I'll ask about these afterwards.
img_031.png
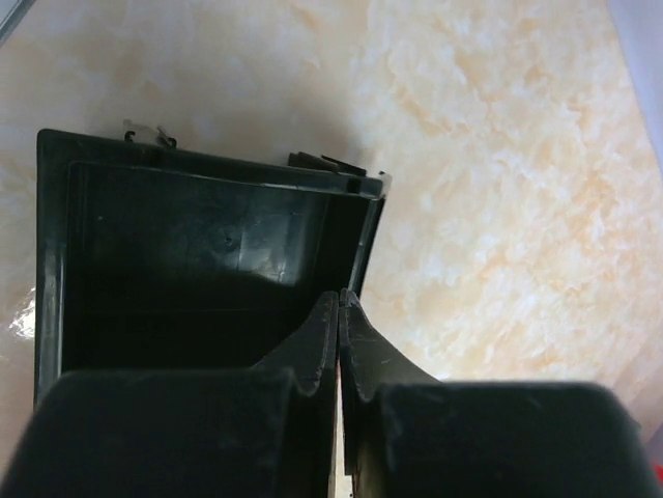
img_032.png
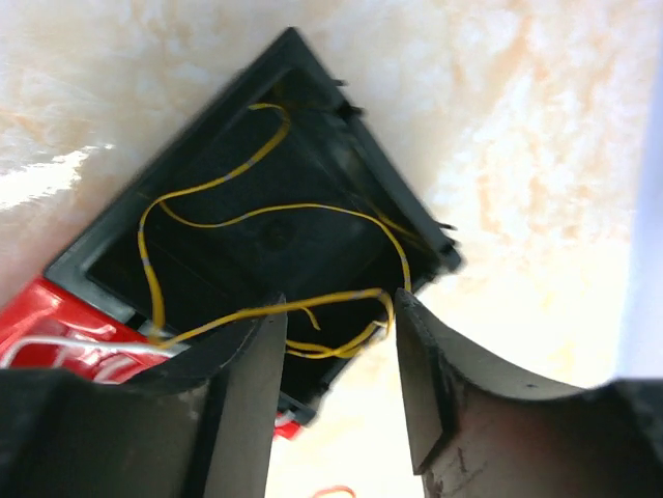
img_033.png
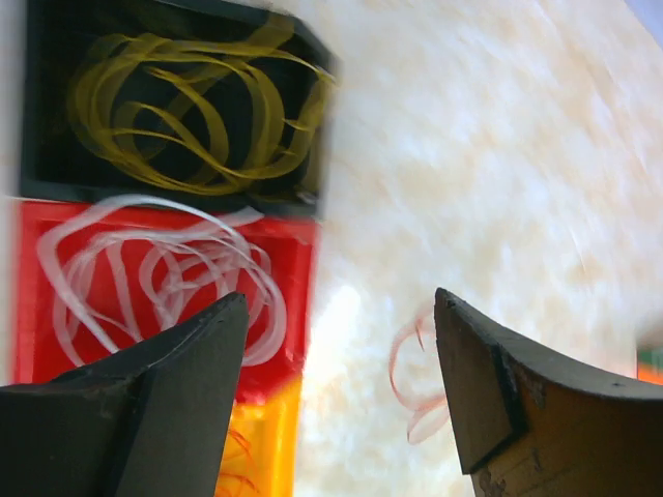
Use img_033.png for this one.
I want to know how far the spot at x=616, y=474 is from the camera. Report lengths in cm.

The spot at x=616, y=474 sits about 5.5 cm away.

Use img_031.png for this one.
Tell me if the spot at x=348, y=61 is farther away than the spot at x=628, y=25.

no

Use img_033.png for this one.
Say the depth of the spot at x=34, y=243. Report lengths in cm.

Somewhere near 21.2 cm.

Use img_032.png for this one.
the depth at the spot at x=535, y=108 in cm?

About 29.7 cm from the camera.

